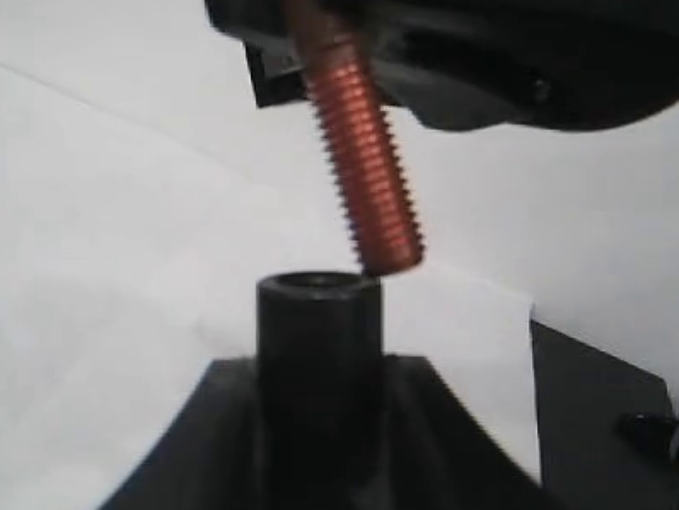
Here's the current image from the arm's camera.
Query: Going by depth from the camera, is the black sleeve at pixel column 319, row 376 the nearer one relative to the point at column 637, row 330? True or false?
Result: True
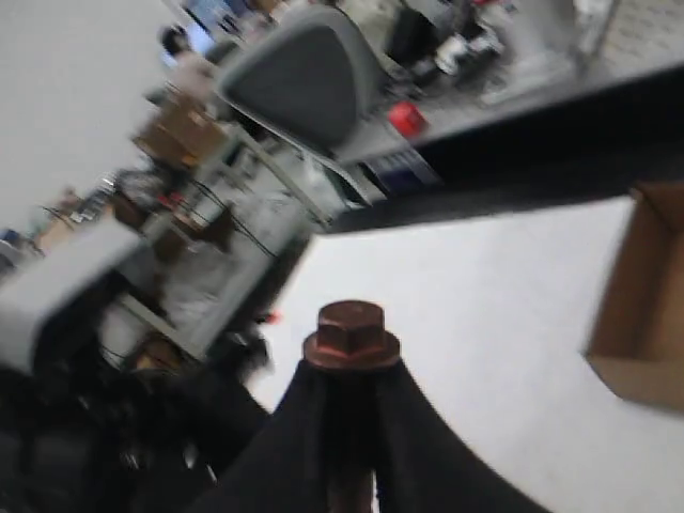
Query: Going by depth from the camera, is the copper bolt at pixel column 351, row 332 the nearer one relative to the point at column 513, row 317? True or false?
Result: True
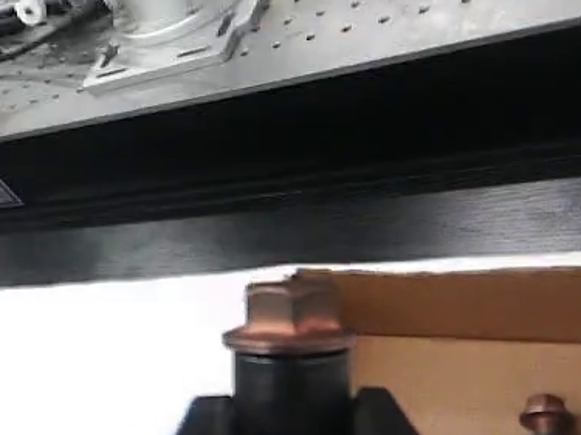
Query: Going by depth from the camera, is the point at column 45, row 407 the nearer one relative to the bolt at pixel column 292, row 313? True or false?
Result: False
